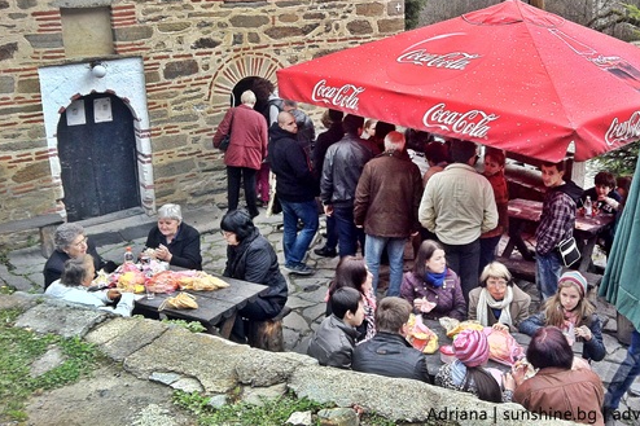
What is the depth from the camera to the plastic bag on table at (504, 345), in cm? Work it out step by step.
Opposite edges: (503, 328), (503, 365)
Physical span across the line of sight ≈ 24.2 cm
Span in pixels = 365 - 328 = 37 px
Focal length ≈ 690 px
Depth = focal length · physical span / span in pixels = 690 · 24.2 / 37 = 451.3 cm
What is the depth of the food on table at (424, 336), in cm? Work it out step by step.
Opposite edges: (409, 318), (437, 349)
Physical span across the line of sight ≈ 29.6 cm
Span in pixels = √((437 - 409)² + (349 - 318)²) = 42 px
Depth = focal length · physical span / span in pixels = 690 · 29.6 / 42 = 486.3 cm
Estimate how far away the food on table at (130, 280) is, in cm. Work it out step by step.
Opposite edges: (116, 282), (145, 282)
Physical span across the line of sight ≈ 21.6 cm
Span in pixels = 145 - 116 = 29 px
Depth = focal length · physical span / span in pixels = 690 · 21.6 / 29 = 513.9 cm
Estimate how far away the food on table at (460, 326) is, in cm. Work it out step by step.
Opposite edges: (438, 322), (484, 328)
Physical span across the line of sight ≈ 32.6 cm
Span in pixels = √((484 - 438)² + (328 - 322)²) = 46 px
Depth = focal length · physical span / span in pixels = 690 · 32.6 / 46 = 489.0 cm
